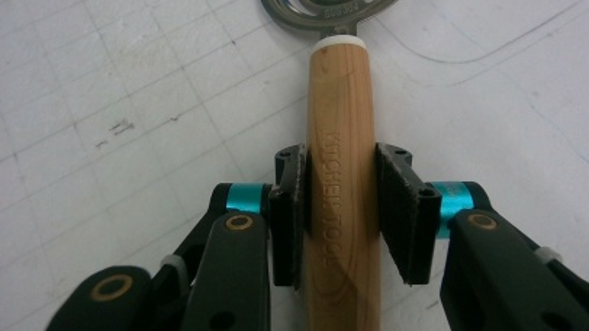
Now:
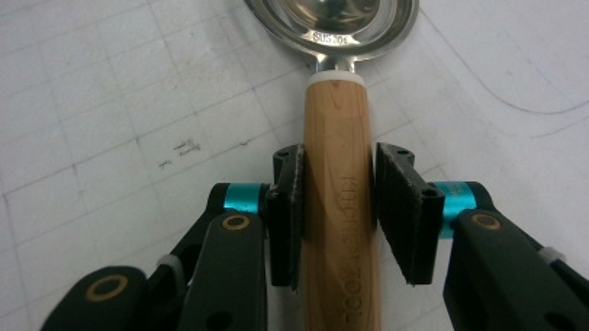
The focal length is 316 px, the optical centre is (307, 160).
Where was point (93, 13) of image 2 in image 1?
[31, 15]
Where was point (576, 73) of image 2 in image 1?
[489, 23]
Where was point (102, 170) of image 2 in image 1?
[42, 156]
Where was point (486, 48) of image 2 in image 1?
[403, 9]
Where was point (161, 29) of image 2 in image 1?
[96, 23]
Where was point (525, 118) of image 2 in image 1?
[441, 68]
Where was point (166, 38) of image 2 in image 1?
[100, 31]
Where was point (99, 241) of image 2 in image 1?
[40, 220]
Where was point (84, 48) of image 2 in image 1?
[23, 47]
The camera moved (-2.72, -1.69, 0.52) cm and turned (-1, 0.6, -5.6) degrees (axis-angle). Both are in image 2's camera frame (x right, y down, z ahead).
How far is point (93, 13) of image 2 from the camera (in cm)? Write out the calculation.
Same point in image 1: (31, 15)
Lens distortion: small
Without the rotation = (31, 15) rotated by (1, -0.6, 5.6) degrees = (39, -20)
Shift in x = 39 − 93 = -54 px
Pixels from centre = 39 − 307 = -268 px
Depth = (focal length × move right − pixels from centre × move ahead) ÷ shift = (316 × (-2.72) − (-268) × 0.52) ÷ (-54) = (-859.52 − (-139.36)) ÷ (-54) = -720.16 ÷ (-54) = 13.3 cm
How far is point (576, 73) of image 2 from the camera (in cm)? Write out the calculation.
Same point in image 1: (489, 23)
Lens distortion: small
Without the rotation = (489, 23) rotated by (1, -0.6, 5.6) degrees = (499, 36)
Shift in x = 499 − 576 = -77 px
Pixels from centre = 499 − 307 = 192 px
Depth = (focal length × move right − pixels from centre × move ahead) ÷ shift = (316 × (-2.72) − 192 × 0.52) ÷ (-77) = (-859.52 − 99.84) ÷ (-77) = -959.36 ÷ (-77) = 12.5 cm
